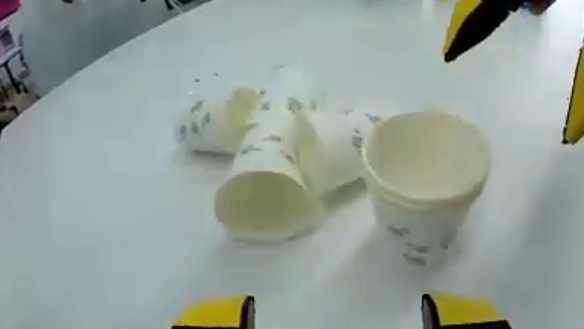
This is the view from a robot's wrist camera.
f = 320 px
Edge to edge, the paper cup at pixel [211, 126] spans 2 in.
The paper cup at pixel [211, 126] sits 12 in from the camera.
